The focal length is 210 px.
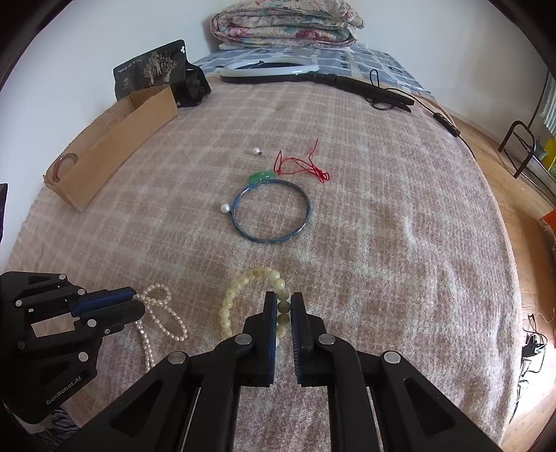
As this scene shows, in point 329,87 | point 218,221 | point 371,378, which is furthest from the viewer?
point 329,87

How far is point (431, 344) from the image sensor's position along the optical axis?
131 millimetres

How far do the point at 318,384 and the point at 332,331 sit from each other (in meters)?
0.09

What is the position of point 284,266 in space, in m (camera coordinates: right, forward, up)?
(0.004, 0.171, -0.020)

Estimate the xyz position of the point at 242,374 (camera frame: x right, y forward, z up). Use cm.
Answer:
(-1.3, 6.3, -4.6)

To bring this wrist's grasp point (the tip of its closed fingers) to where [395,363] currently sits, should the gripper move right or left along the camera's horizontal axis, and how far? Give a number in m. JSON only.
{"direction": "right", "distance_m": 0.040}

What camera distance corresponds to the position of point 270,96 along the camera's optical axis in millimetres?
324

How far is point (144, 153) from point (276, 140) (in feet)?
0.67

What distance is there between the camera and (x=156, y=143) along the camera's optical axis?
272 mm

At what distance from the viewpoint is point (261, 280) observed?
0.17 metres

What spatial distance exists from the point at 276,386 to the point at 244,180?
0.19m

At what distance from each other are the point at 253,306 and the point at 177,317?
0.07 meters

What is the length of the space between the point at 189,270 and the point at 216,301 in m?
0.04

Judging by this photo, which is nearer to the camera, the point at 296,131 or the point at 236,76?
the point at 296,131

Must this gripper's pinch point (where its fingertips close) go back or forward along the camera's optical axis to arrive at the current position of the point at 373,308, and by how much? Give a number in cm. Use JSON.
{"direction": "forward", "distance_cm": 2.2}

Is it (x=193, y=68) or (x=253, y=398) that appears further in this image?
(x=193, y=68)

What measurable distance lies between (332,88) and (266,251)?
1.251 feet

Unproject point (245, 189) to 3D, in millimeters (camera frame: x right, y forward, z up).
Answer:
(-34, 207, 52)

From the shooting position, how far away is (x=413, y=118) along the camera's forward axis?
11.53 inches

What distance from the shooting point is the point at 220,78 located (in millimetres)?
418

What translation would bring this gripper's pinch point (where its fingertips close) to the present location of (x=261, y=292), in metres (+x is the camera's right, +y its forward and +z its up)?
(-0.015, 0.033, -0.003)

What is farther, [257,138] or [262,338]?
[257,138]

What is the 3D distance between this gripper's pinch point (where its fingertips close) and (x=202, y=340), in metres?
0.07

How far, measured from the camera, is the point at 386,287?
0.518 ft

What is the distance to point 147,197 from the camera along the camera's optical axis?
21.4cm

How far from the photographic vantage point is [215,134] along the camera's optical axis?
0.869 ft

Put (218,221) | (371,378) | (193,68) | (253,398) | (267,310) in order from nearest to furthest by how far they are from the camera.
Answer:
(371,378)
(267,310)
(253,398)
(218,221)
(193,68)
